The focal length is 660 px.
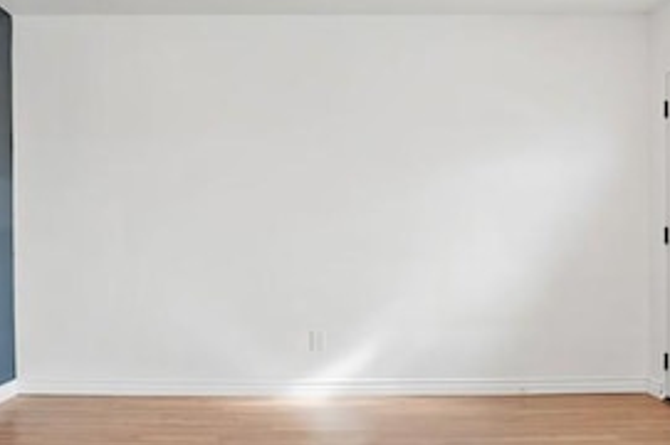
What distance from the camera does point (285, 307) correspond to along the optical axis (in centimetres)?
475

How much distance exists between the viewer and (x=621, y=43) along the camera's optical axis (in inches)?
194

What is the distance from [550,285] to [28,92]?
4.00 meters

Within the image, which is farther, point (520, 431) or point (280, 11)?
point (280, 11)

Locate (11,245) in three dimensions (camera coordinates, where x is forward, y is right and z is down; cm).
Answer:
(463, -232, 18)

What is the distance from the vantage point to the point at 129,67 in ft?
15.7

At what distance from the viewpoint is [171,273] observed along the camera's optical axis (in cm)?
472

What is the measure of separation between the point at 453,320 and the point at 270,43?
239 centimetres

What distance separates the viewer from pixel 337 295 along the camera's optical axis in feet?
15.6

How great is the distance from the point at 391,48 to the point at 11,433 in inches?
140

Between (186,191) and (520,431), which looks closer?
(520,431)

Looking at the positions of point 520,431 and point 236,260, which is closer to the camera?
point 520,431

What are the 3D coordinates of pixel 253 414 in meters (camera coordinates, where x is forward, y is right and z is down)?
(4.16, -0.53, 1.24)

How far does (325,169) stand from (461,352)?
64.8 inches

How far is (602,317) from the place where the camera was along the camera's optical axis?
15.8 feet

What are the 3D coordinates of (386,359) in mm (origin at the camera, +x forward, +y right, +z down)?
(4753, 365, 1010)

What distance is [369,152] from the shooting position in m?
4.84

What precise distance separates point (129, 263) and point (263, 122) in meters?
1.40

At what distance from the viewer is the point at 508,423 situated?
12.9 feet

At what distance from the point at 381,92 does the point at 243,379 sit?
230cm

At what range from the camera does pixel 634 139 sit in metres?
4.89
